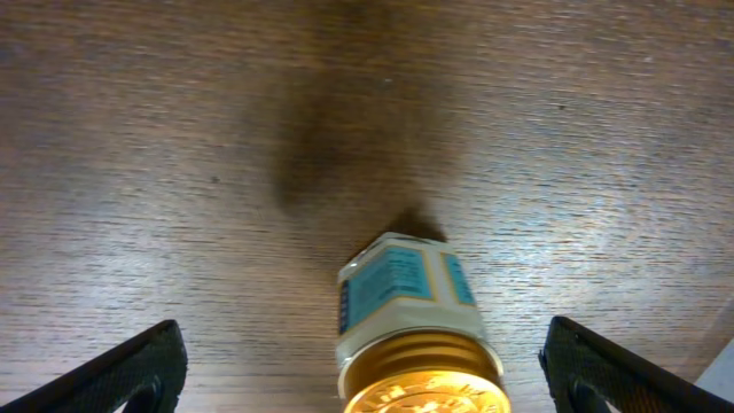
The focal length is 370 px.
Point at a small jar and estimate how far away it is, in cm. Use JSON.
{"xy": [419, 361], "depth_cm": 7.9}
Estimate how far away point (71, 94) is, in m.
0.098
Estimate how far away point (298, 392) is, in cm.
16.3
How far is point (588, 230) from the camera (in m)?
0.124
